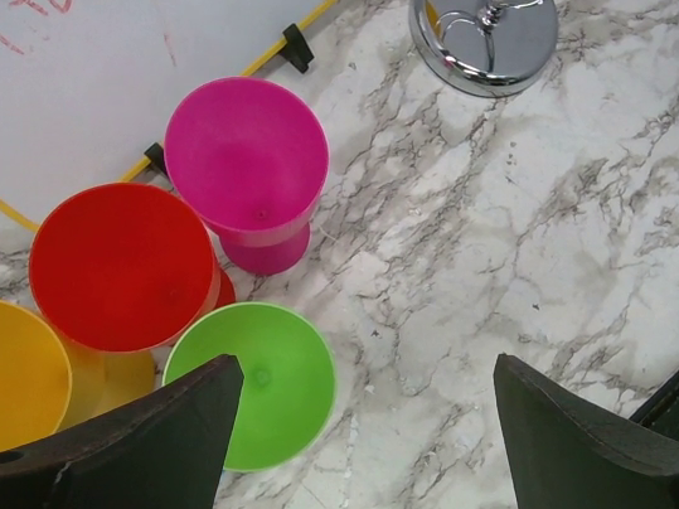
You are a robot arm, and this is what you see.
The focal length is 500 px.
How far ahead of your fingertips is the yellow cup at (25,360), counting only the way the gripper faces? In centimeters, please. Approx. 7.9 cm.
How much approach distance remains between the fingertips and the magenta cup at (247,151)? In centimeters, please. Approx. 19.9 cm.
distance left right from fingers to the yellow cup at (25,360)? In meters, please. 0.209 m to the left.
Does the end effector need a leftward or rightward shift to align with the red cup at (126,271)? Left.
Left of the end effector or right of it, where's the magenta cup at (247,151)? Left.
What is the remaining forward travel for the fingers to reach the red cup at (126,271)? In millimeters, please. Approx. 129 mm.
